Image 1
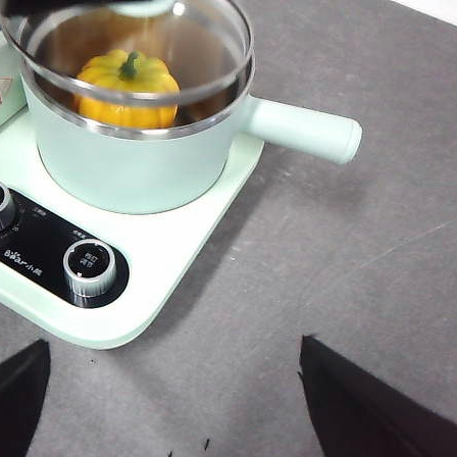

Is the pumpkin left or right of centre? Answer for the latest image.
Left
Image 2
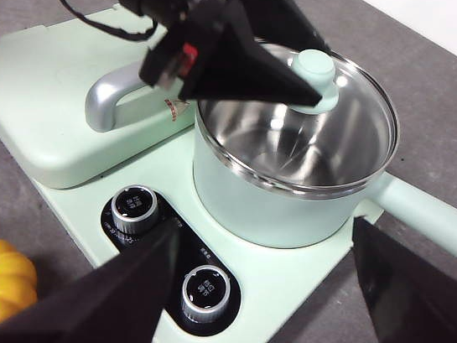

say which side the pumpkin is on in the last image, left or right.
Left
